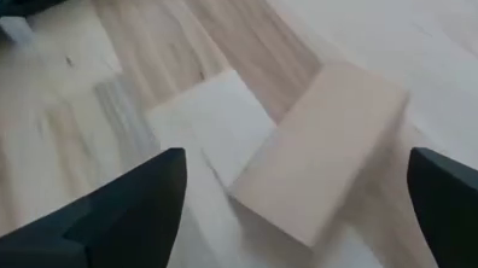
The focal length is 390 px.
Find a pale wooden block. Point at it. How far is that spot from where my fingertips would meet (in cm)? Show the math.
Where the fingertips would meet: at (301, 165), depth ~ 10.9 cm
Pale wooden block: at (293, 185), depth ~ 10.9 cm
Ahead = object depth - fingertip depth = 10.9 - 10.9 = 0.0 cm
Right of the fingertips ~ -0.2 cm
Down from the fingertips ~ 0.6 cm
Straight-line distance = sqrt(ahead**2 + right**2 + down**2) = sqrt(0.0**2 + (-0.2)**2 + 0.6**2) = 0.6 cm
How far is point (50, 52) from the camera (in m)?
0.20
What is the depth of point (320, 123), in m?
0.12
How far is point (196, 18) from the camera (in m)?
0.21
